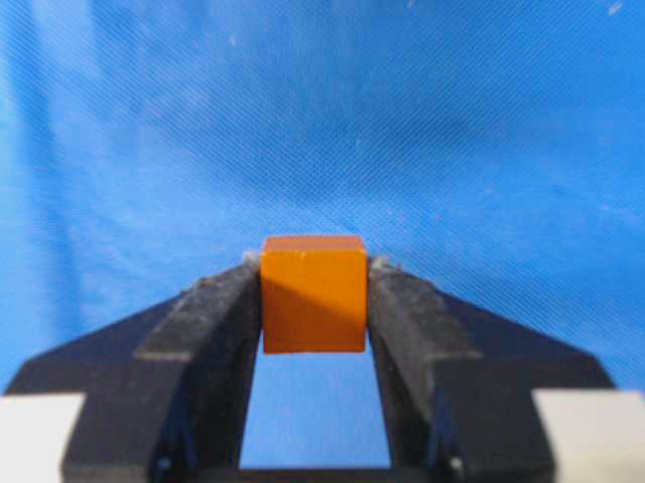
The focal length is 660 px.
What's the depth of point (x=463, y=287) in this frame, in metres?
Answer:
about 0.226 metres
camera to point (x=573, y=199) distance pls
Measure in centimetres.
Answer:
about 22.1 centimetres
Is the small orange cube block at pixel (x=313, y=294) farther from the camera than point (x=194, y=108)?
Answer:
no
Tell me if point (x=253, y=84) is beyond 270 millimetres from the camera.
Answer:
no
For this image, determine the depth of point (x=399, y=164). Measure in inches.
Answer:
about 8.6 inches
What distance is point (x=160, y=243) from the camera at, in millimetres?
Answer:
about 222 millimetres
